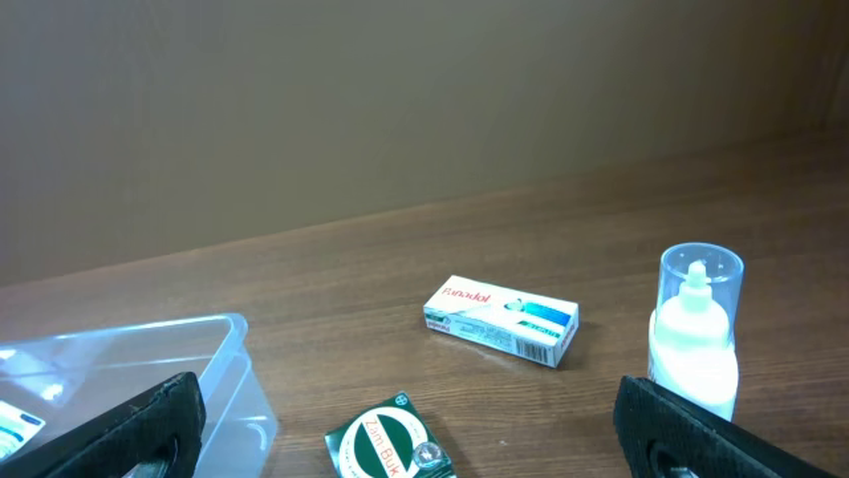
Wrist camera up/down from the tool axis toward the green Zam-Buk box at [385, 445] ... down
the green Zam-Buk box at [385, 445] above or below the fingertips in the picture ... below
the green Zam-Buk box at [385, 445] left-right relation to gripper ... left
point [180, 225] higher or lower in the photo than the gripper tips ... higher
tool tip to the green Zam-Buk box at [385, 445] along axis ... 4 inches
